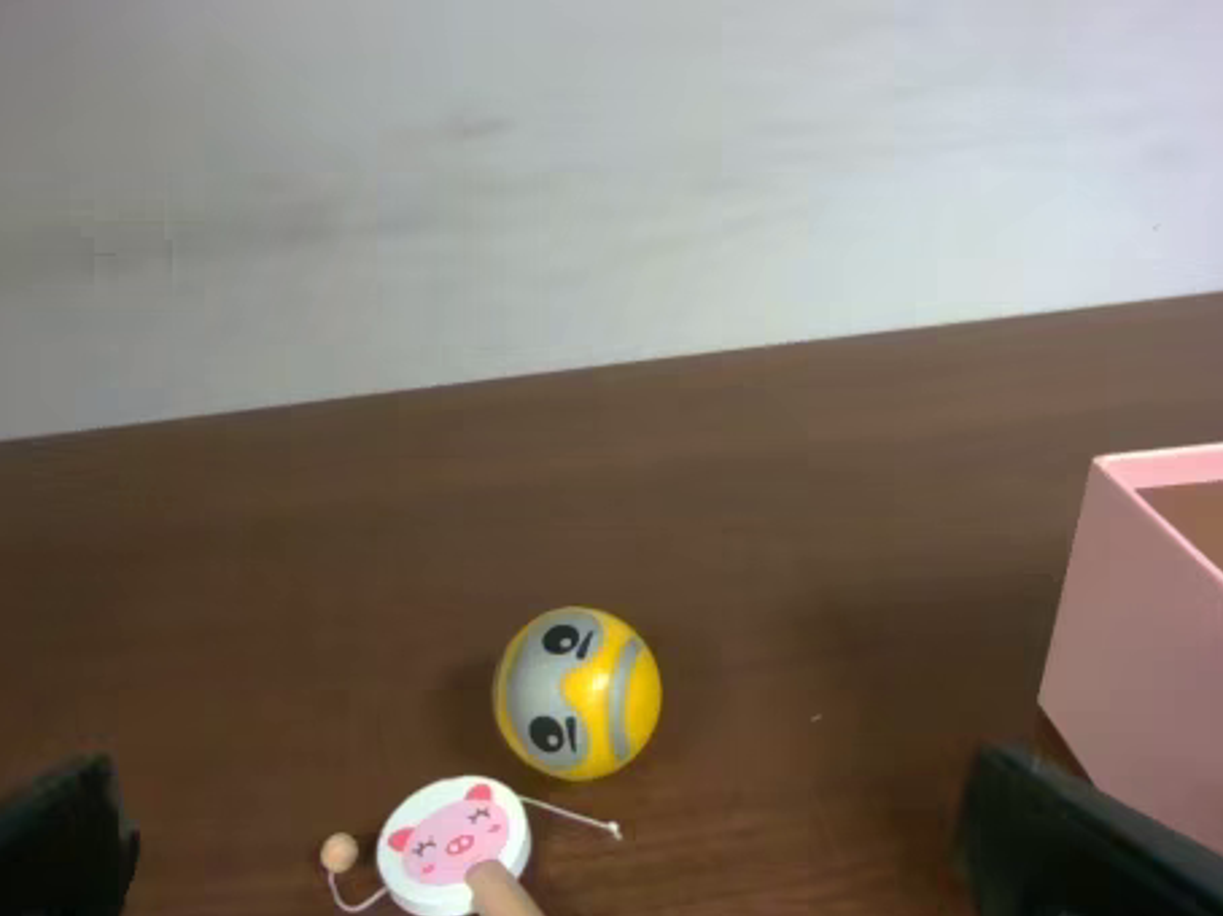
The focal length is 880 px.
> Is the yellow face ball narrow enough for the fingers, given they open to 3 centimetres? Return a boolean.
false
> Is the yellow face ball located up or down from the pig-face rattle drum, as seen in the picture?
up
